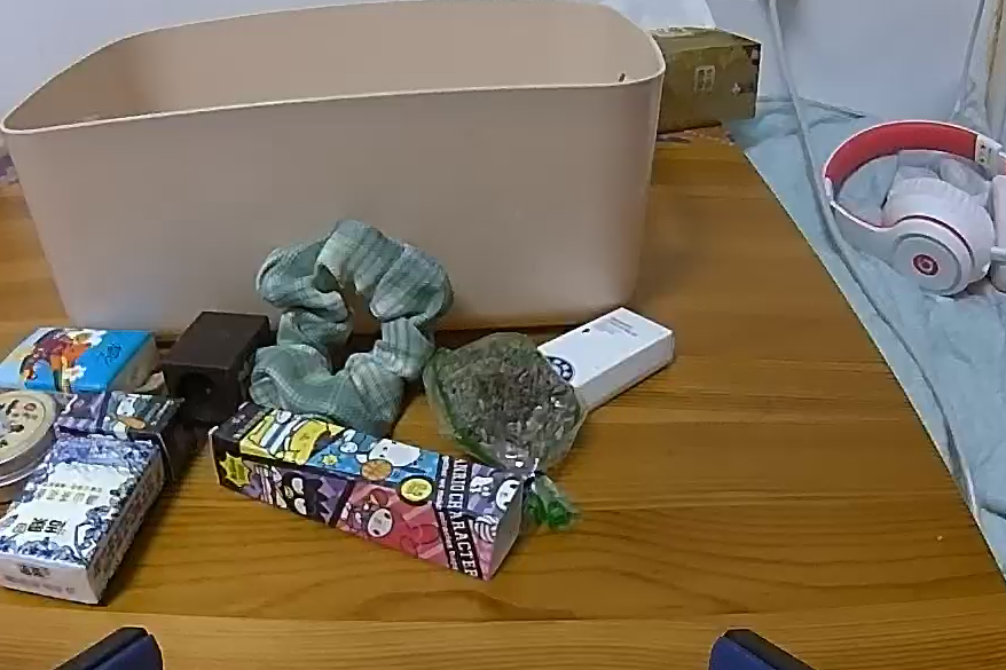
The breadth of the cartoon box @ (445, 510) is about 3.3 centimeters.
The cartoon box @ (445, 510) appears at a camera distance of 26.3 centimeters.
